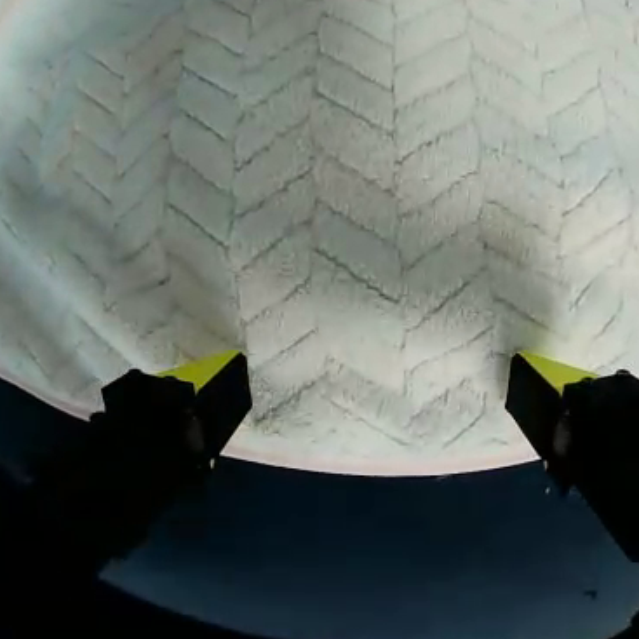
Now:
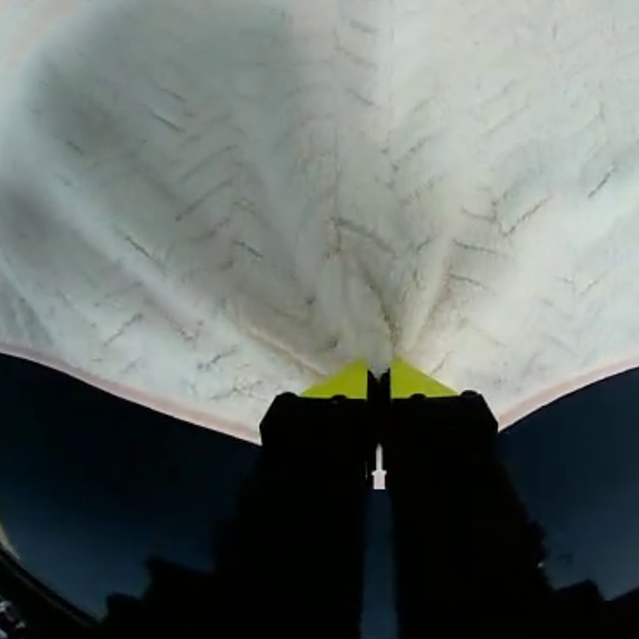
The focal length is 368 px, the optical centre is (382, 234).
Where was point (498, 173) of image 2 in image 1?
[582, 173]
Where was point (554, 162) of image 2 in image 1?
out of view
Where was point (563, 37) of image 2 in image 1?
out of view
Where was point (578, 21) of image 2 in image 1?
out of view
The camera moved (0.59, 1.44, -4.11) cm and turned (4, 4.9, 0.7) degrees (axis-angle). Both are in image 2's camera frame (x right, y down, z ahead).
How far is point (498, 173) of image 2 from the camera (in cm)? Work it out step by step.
Match in image 1: (582, 173)
Lens distortion: too large to triangulate
Depth ≈ 16.1 cm
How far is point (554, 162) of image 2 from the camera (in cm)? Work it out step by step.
Match in image 1: out of view, so can't triangulate
Depth ≈ 16.4 cm
